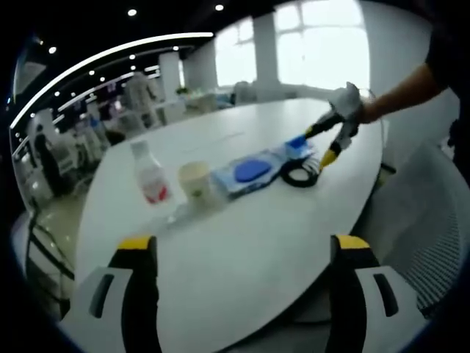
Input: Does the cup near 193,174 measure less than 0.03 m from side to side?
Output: no
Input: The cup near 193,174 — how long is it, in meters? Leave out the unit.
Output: 0.093
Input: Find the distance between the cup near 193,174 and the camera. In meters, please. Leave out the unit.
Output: 0.303
